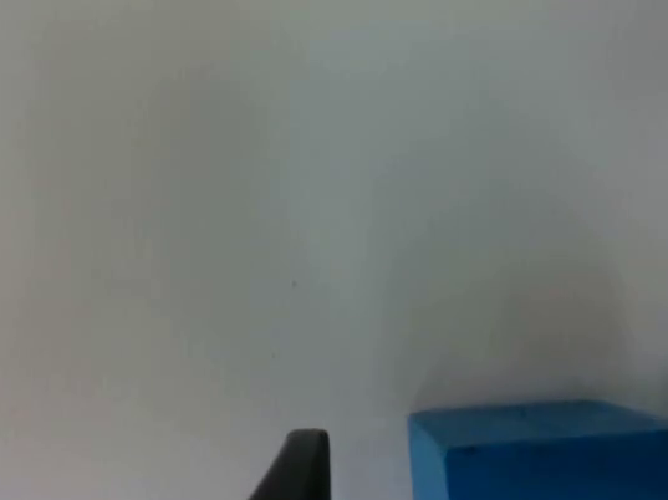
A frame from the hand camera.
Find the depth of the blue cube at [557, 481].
14.1 centimetres.

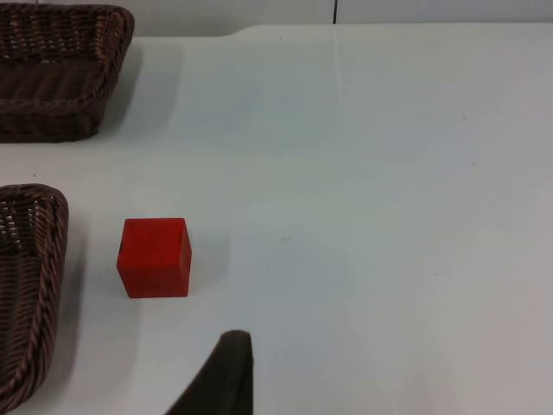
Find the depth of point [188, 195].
52.1 centimetres.

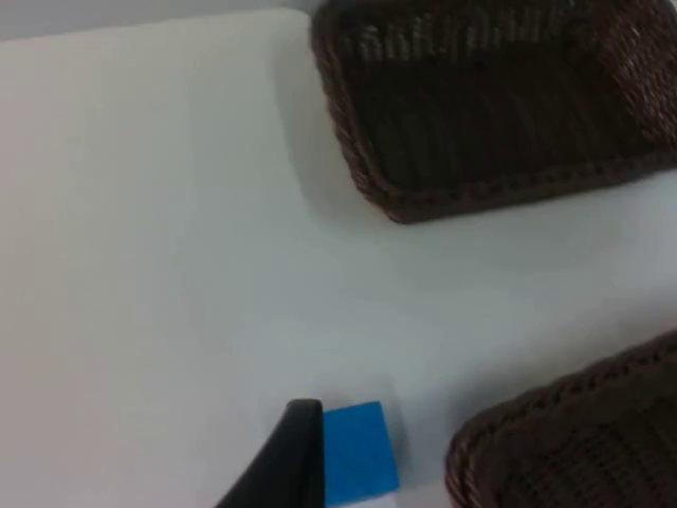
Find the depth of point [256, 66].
53.9 centimetres.

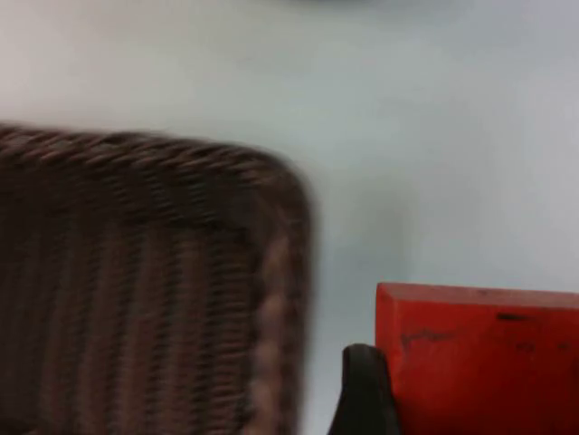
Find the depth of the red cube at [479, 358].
9.2 centimetres.

